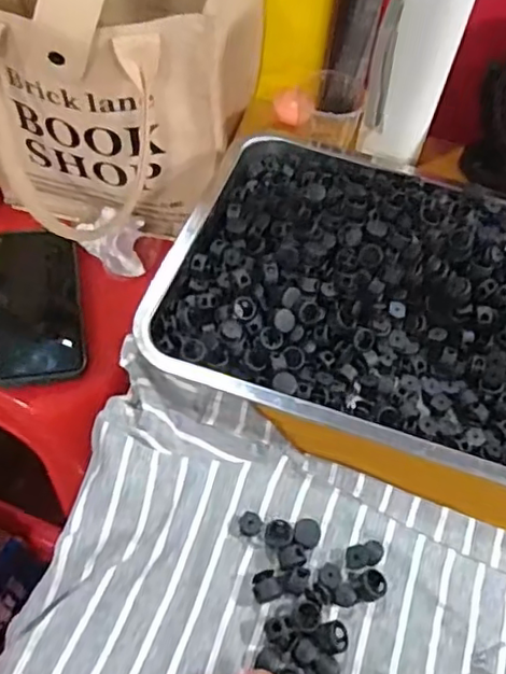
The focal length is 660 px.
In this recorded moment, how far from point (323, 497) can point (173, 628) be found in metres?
0.120

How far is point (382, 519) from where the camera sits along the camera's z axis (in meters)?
0.417

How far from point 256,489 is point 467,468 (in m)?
0.132

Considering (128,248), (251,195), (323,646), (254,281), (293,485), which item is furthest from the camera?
(128,248)

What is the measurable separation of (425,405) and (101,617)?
25.2cm

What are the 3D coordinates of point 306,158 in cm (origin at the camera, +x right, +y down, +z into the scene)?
(4.7, -15.7, 58.0)

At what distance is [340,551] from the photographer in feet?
1.324

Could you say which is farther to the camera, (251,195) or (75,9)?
(251,195)

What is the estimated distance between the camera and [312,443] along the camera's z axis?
44.3cm

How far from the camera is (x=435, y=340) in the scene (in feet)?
1.549

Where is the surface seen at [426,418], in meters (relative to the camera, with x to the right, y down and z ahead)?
(0.121, 0.057, 0.455)

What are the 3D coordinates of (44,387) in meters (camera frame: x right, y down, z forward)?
(-0.176, 0.042, 0.561)

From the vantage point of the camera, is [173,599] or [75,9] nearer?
[173,599]

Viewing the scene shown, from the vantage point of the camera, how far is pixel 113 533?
398 mm

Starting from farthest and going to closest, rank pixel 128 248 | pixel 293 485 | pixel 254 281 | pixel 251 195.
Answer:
1. pixel 128 248
2. pixel 251 195
3. pixel 254 281
4. pixel 293 485

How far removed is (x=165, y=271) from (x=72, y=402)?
168 mm

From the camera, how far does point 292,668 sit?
0.365 metres

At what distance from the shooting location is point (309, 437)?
44.6cm

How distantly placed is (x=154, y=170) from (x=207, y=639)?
0.380 meters

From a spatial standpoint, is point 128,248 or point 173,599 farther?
point 128,248

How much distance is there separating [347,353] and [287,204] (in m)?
0.144

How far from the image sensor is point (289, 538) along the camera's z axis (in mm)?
405

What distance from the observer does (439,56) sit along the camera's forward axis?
0.514 meters
